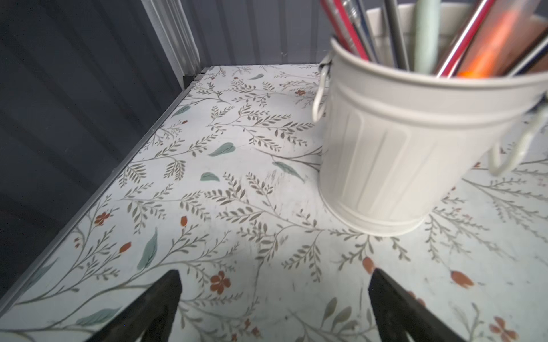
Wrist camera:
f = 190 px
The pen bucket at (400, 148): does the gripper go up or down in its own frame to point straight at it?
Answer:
up
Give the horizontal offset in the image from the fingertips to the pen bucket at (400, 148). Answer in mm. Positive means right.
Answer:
59
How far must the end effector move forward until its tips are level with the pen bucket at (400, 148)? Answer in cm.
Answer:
2.2
